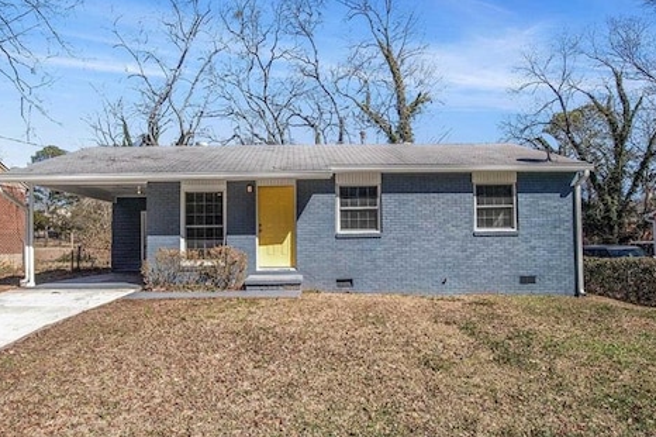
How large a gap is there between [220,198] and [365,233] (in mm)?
3411

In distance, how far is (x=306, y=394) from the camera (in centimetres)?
539

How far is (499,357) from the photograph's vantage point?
6.77 m

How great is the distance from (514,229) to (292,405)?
855 cm

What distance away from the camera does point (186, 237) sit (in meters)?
11.7

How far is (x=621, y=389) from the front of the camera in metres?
5.81

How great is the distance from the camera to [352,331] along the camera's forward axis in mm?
7651

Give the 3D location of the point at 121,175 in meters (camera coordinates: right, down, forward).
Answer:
(-4.53, -0.94, 11.20)

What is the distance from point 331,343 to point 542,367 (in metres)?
2.64

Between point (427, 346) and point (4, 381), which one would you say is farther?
point (427, 346)

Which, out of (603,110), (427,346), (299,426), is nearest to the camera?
(299,426)

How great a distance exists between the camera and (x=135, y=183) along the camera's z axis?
38.8ft

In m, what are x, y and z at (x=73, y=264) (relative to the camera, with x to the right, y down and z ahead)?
(-9.15, 1.65, 18.28)

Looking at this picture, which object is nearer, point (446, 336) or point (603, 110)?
point (446, 336)

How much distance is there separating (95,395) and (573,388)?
200 inches

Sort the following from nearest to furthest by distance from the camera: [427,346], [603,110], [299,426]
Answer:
[299,426] → [427,346] → [603,110]

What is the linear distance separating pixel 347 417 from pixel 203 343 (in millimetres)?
2797

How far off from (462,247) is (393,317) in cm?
402

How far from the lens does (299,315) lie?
861 centimetres

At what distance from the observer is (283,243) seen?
39.4 ft

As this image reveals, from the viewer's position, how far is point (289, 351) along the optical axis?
668 centimetres

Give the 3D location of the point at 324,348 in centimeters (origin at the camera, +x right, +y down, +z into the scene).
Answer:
(-5, 171, 682)

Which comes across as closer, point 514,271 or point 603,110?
point 514,271
